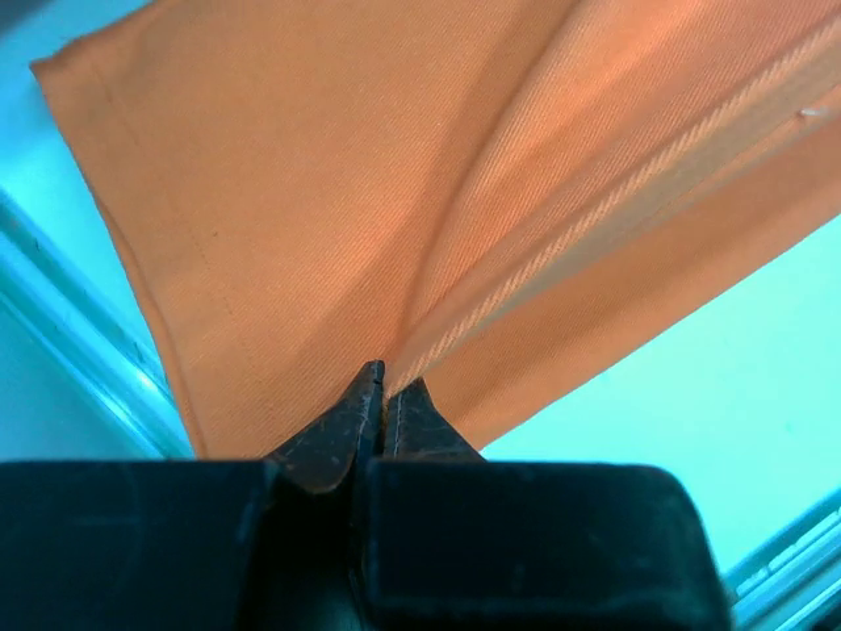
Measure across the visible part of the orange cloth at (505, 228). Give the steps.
Real span ~ 29.0 cm
Edge pixels: (111, 228), (815, 228)
Span in pixels = 815 - 111 = 704 px
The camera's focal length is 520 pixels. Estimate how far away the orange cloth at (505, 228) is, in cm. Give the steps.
Depth = focal length * real span / span in pixels = 520 * 29.0 / 704 = 21.4 cm
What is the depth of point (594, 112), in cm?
19.6
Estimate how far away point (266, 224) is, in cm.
20.9
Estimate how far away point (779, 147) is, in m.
0.20
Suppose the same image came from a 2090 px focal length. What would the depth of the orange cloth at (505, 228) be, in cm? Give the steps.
Depth = focal length * real span / span in pixels = 2090 * 29.0 / 704 = 86.1 cm
